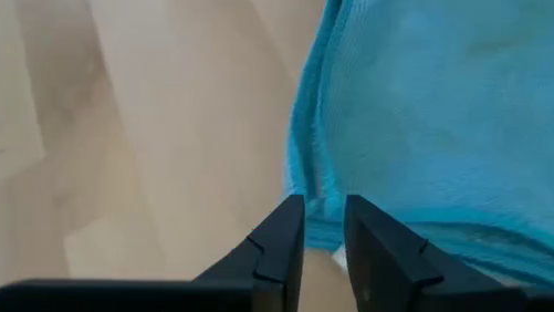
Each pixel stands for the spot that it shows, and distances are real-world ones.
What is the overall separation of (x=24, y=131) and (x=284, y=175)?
0.513 ft

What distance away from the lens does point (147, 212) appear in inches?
7.14

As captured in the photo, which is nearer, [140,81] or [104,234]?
[104,234]

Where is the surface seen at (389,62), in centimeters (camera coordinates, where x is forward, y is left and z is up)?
(16.4, -5.3, 4.4)

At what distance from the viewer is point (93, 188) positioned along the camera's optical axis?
0.191 m

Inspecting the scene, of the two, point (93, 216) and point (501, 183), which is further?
point (93, 216)

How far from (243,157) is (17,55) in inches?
6.66

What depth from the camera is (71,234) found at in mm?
186

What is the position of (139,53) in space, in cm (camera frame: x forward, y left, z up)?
(21.2, 8.0, 6.0)

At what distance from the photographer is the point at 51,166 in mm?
201

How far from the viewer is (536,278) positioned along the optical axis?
128mm

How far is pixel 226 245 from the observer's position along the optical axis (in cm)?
16.9

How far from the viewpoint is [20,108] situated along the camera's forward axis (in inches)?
8.53

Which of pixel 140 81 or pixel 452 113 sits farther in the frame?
pixel 140 81

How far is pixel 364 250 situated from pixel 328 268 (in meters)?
0.080

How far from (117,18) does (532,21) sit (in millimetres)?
226

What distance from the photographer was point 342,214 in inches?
5.89

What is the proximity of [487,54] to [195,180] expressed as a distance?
14.9 centimetres

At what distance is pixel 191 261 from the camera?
0.170 metres

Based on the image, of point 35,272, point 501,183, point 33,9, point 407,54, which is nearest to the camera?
point 501,183

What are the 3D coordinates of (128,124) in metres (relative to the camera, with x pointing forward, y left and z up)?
(0.199, 0.081, 0.017)

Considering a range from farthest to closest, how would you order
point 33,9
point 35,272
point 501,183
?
point 33,9, point 35,272, point 501,183

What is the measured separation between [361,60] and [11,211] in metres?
0.199
